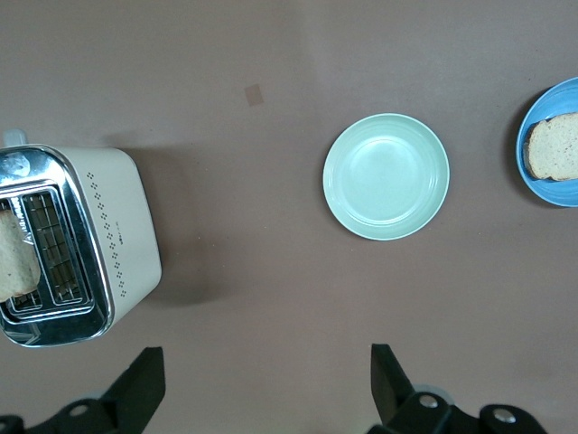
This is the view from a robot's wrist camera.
To end up at the pale mint-green plate seen at 386,172, should the toaster seen at 75,199 be nudged left or right?
Answer: right
Would a 500 millimetres gap between the fingers be too small for the pale mint-green plate seen at 386,172?
Answer: No.
What 3D move in camera directions (left/right, up/down, forward/back) takes the blue plate seen at 561,99 to the position of the toaster seen at 75,199? In millimetres, please. Roughly is fine.
Answer: left 674 / down 163 / back 133
Up or down: where is the pale mint-green plate seen at 386,172 in the image relative to the blue plate seen at 561,99?
Answer: down
